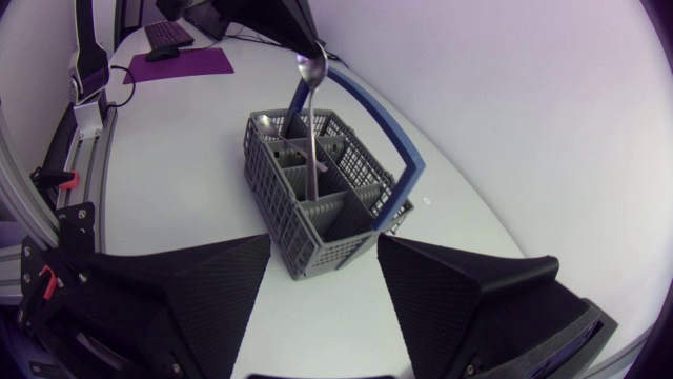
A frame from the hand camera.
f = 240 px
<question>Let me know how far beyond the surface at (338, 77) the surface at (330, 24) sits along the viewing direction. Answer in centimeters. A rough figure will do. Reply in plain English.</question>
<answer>In this image, the surface at (330, 24) is behind the surface at (338, 77) by roughly 79 cm.</answer>
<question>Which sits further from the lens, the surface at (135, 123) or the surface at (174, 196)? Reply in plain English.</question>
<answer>Of the surface at (174, 196) and the surface at (135, 123), the camera is farther from the surface at (135, 123).</answer>
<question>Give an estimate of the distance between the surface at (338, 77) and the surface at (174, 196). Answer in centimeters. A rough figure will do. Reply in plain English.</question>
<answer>Measured in 3D, the distance from the surface at (338, 77) to the surface at (174, 196) is 29 cm.</answer>
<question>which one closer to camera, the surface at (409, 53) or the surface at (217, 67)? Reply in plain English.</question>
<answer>Depth-wise, of the surface at (409, 53) and the surface at (217, 67), the nearer is the surface at (217, 67).</answer>
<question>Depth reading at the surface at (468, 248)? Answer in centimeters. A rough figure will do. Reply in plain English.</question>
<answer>The surface at (468, 248) lies at roughly 45 cm from the camera.</answer>
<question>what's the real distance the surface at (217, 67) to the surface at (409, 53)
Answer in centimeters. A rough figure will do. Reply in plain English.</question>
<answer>A straight line from the surface at (217, 67) to the surface at (409, 53) would be 66 cm long.</answer>
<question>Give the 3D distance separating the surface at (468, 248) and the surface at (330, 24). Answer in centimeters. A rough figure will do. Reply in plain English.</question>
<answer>Straight-line distance, the surface at (468, 248) to the surface at (330, 24): 115 cm.</answer>
